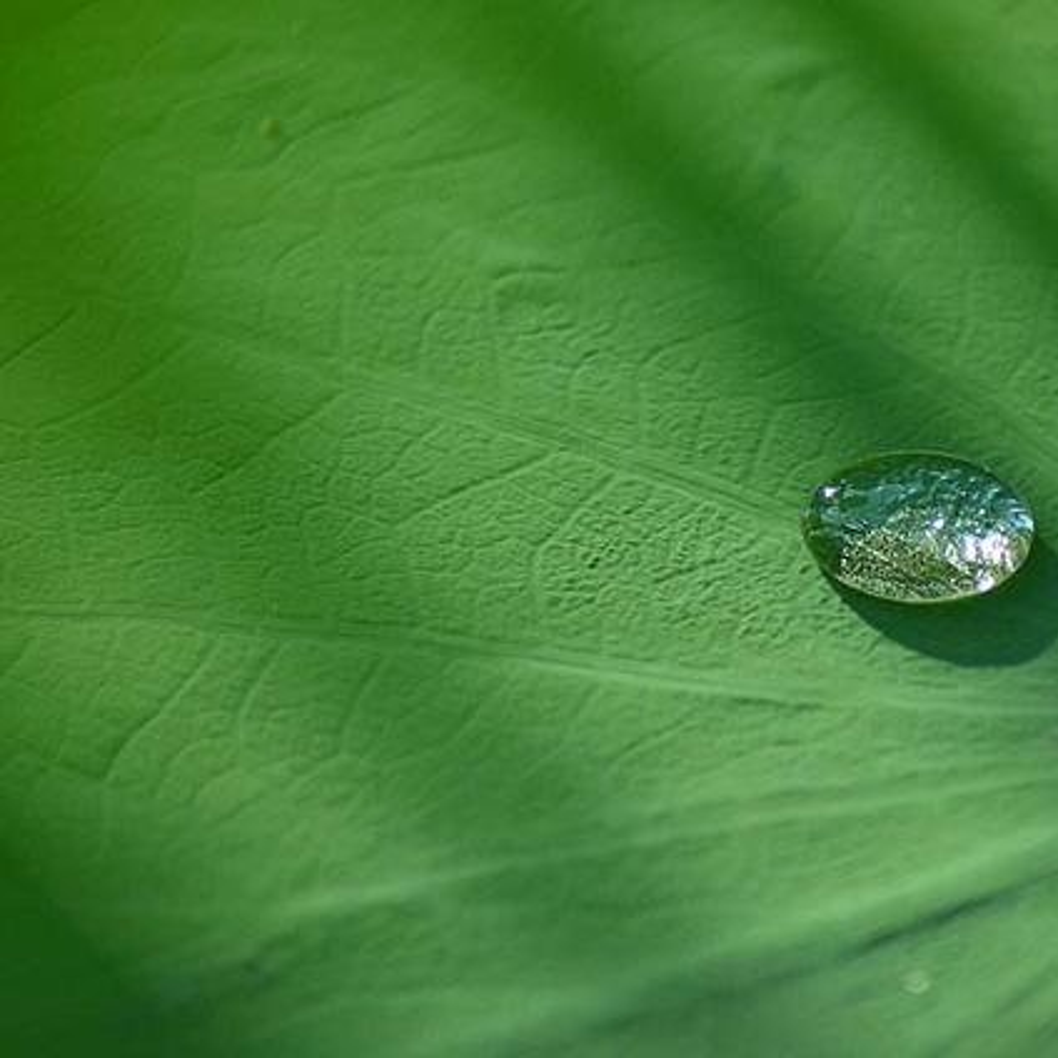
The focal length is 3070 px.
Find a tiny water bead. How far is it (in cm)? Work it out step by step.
Location: (917, 527)
Edges: (802, 522), (1034, 532)
Size in pixels = sqrt((1034 - 802)^2 + (532 - 522)^2) = 232 px
True size: about 1.2 cm
Depth = focal length * true size / size in pixels = 3070 * 1.2 / 232 = 15.9 cm
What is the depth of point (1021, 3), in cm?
18.1
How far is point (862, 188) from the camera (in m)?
0.173
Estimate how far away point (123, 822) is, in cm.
15.0
